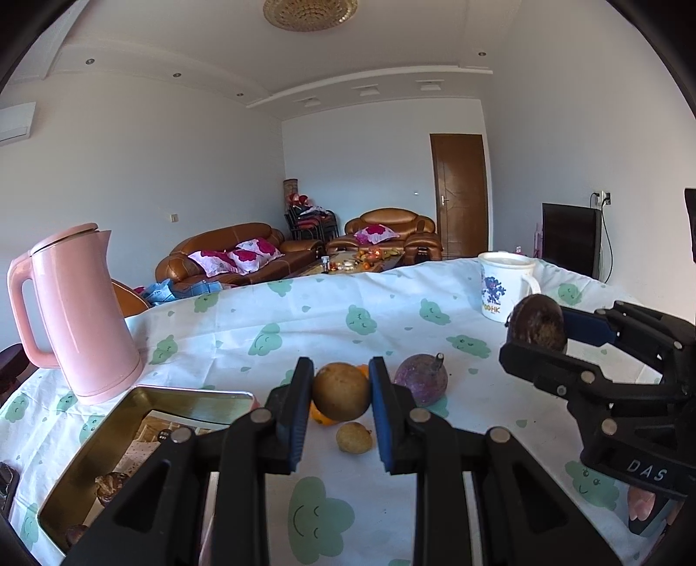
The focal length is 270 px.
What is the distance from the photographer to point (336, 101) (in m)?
3.53

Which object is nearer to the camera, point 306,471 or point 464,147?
point 306,471

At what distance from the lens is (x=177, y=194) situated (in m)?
2.41

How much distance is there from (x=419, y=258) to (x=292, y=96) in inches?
121.90

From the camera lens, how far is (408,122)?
357.8 centimetres

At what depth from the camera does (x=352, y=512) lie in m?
0.13

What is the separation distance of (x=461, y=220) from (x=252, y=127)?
3.70 metres

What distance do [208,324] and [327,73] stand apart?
3884mm

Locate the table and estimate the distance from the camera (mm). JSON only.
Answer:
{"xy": [392, 314], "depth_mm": 422}

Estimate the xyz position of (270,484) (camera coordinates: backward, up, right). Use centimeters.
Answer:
(-15.9, -14.0, -5.2)

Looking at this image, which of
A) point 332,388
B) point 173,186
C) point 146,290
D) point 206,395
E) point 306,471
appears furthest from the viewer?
point 173,186

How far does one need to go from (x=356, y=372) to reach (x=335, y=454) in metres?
0.12

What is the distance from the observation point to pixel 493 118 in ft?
9.09

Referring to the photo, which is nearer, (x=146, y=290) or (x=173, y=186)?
(x=146, y=290)

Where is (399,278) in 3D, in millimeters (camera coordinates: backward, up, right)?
(-456, 34, 103)

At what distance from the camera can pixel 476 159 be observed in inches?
136.66

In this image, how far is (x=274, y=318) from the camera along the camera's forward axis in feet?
1.33

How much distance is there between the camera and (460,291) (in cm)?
44.3
